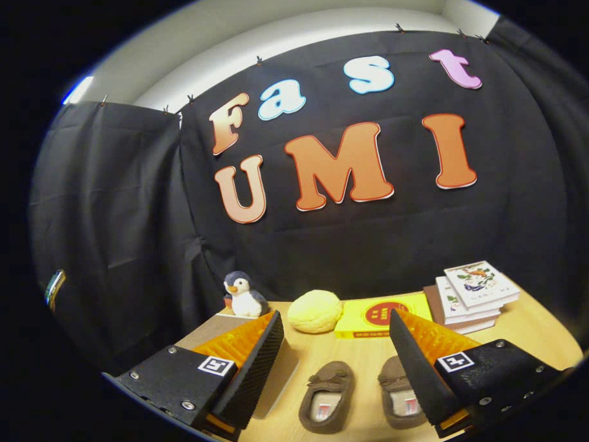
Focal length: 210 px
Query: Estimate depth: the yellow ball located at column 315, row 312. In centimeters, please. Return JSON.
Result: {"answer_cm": 53}
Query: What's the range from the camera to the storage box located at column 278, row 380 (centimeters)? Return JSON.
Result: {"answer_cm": 34}
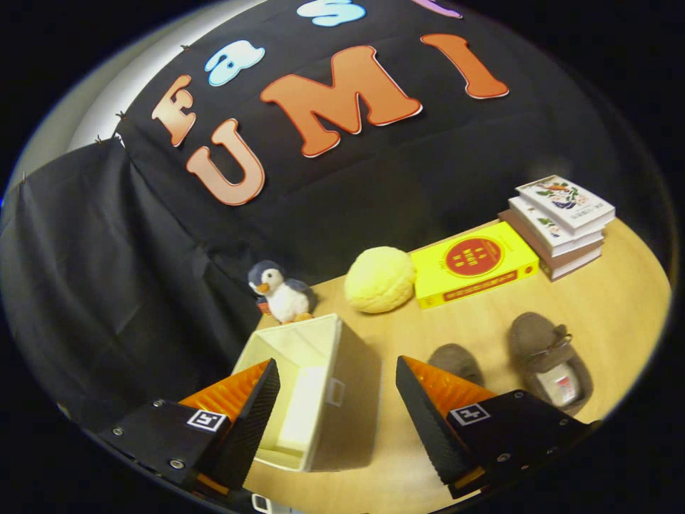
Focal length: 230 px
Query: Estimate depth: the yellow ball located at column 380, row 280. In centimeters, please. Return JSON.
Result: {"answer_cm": 46}
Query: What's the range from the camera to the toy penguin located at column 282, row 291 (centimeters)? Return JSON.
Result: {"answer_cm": 60}
